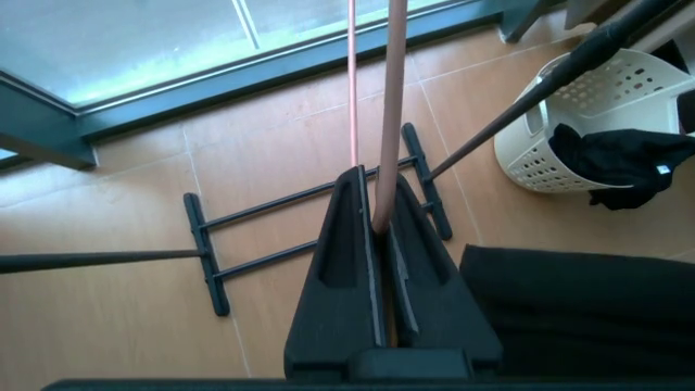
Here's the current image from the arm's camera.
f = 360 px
please estimate depth for the point at column 512, row 178
In inches, please.
44.8
The point at column 87, row 310 from the point at column 668, row 45, distance? In inches, please.
84.8
What's the distance to the point at column 17, row 240 from the camera position? In inches, please.
45.0
Which object lies further away from the lens, the point at column 576, row 27 or the point at column 87, row 310?
point at column 576, row 27
how far away is the point at column 162, row 61 from the point at column 377, row 23
In inches, please.
28.6
distance from camera to the point at column 162, row 61? In inches, please.
44.1
Please report the distance between the lens and the point at column 377, row 23. In inches, please.
49.1
What's the length of the vector from the point at column 576, row 27 to the point at column 17, row 240? In inches, please.
80.8
